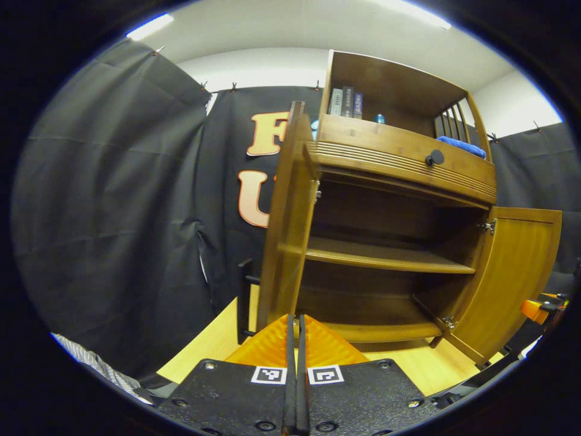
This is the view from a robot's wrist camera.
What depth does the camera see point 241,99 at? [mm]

664

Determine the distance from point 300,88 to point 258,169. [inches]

16.7

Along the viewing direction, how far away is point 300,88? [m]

0.617

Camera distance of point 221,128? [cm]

69.1

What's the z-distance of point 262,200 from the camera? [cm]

67.1

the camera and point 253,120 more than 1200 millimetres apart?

No.

